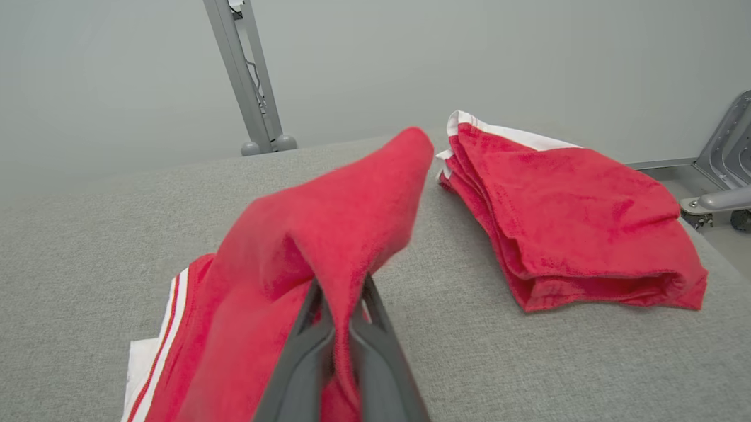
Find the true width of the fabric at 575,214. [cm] 16 cm
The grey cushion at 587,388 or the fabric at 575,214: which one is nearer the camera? The grey cushion
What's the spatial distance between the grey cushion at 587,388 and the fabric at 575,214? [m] 0.11 m
